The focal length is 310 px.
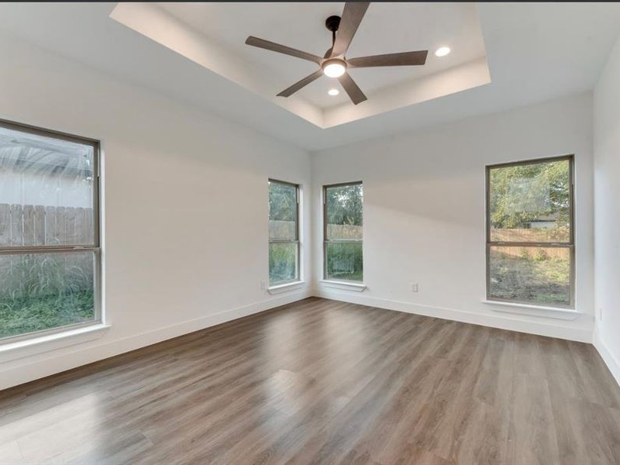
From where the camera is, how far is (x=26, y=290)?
2.66 meters

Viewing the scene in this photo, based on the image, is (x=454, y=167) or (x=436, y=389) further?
(x=454, y=167)

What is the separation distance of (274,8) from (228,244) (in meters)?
2.71

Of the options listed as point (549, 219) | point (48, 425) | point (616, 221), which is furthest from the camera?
point (549, 219)

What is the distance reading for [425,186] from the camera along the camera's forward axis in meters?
4.44

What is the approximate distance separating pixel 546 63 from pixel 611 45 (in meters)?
0.43

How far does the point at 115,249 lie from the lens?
3.07 metres

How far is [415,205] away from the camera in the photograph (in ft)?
14.9

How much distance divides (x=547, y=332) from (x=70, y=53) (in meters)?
5.57

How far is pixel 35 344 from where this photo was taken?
101 inches

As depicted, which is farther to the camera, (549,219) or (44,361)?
(549,219)

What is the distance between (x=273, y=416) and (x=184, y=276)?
82.8 inches

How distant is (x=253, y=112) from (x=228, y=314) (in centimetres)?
264

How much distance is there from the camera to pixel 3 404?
2.25 metres

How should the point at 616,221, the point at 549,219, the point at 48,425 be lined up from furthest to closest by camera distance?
the point at 549,219 → the point at 616,221 → the point at 48,425

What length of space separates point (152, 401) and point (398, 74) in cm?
395

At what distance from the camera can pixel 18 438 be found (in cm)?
191

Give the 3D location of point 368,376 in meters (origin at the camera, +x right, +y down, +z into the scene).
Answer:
(0.50, 1.22, 2.64)

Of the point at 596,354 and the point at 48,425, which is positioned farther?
the point at 596,354

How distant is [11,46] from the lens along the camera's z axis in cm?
250

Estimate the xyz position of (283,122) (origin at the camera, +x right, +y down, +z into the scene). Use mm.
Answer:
(-365, -1508, 4235)

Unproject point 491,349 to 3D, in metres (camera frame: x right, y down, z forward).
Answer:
(1.87, 1.21, 3.19)

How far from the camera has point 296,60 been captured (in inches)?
129
